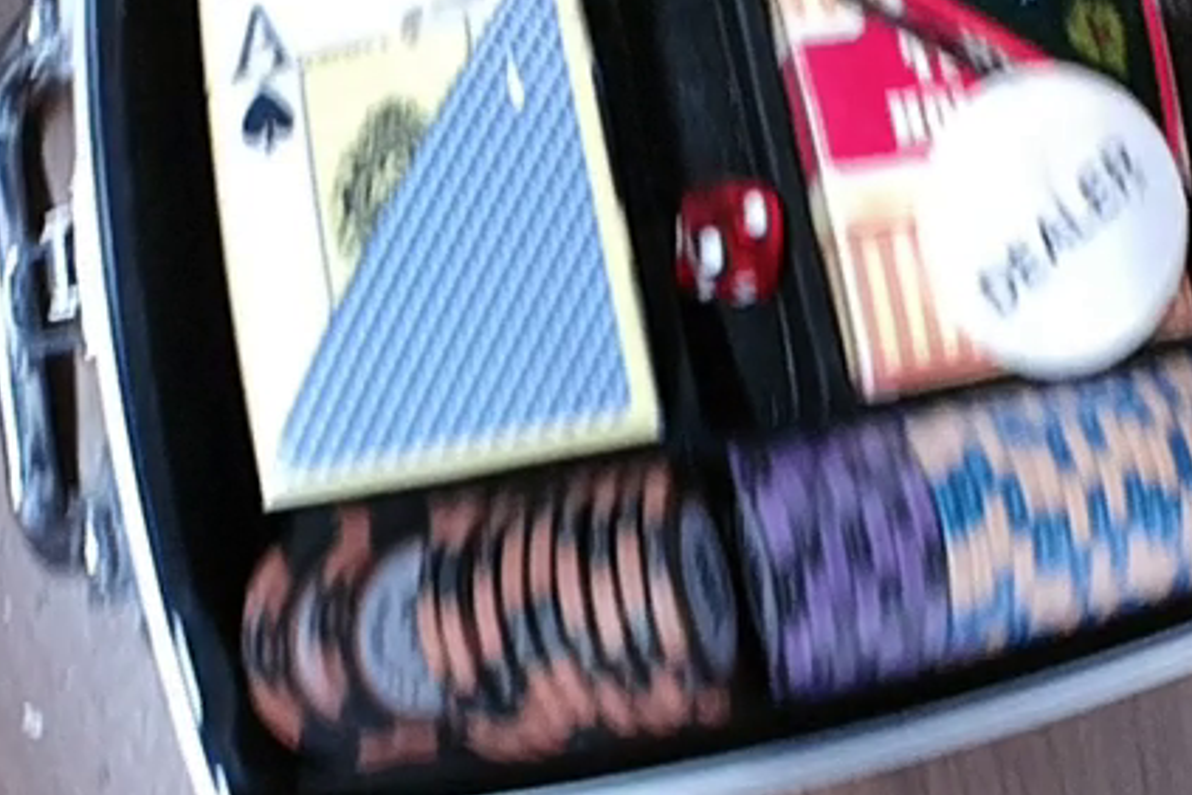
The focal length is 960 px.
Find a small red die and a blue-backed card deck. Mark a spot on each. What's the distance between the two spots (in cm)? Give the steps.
Small red die: pixel (731, 221), depth ≈ 15.1 cm
Blue-backed card deck: pixel (429, 255), depth ≈ 14.4 cm
Difference across the image ≈ 4.7 cm
Depth difference = 15.1 - 14.4 = 0.7 cm
Distance = √(difference across the image² + depth difference²) = √(4.7² + 0.7²) = 4.8 cm
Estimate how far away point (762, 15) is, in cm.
15.8
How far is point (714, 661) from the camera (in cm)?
13.2
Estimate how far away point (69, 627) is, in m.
0.17
